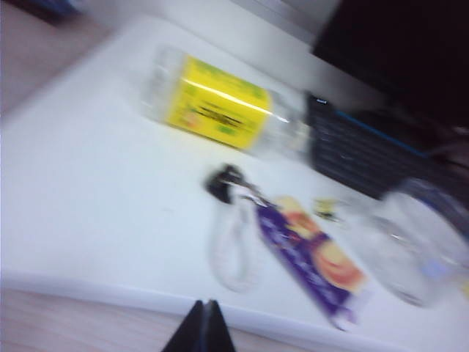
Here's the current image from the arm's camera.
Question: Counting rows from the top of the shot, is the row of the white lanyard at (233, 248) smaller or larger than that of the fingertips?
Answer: smaller

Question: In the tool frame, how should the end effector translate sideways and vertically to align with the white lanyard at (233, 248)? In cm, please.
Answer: right 0.3 centimetres, then down 7.8 centimetres

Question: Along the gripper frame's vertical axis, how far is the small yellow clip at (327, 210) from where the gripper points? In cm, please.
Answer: down 11.2 centimetres

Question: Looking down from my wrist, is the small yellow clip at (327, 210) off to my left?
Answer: no

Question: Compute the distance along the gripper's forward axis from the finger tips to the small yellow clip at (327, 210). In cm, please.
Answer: about 21.3 centimetres

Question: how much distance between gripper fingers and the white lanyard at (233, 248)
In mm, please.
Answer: about 139 millimetres

